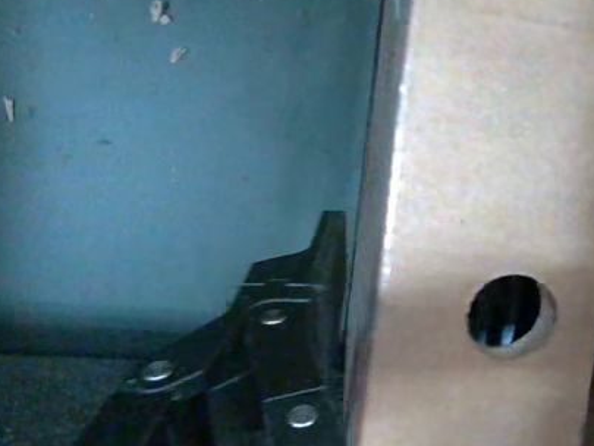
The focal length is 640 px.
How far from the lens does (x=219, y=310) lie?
31.2 centimetres

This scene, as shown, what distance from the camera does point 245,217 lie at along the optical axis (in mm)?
300

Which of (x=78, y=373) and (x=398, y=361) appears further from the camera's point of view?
(x=78, y=373)

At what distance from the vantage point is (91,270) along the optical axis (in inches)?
12.15

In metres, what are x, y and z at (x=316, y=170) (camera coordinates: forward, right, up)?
(0.293, 0.010, 0.023)

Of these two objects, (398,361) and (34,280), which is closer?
(398,361)

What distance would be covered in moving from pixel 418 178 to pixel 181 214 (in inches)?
7.75

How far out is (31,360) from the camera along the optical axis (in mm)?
305

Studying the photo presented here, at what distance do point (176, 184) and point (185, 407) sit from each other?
8.04 inches

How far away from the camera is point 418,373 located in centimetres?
12.6

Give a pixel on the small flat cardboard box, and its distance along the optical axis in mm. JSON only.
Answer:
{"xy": [508, 184], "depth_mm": 117}

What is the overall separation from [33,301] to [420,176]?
0.24 m

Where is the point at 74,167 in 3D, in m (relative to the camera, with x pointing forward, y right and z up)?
(0.299, -0.093, 0.024)

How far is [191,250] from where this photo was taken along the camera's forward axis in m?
0.30

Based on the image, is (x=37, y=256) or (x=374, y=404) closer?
(x=374, y=404)

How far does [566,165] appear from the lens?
0.378 feet

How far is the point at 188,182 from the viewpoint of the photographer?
0.977ft

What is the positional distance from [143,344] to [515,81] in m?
0.24
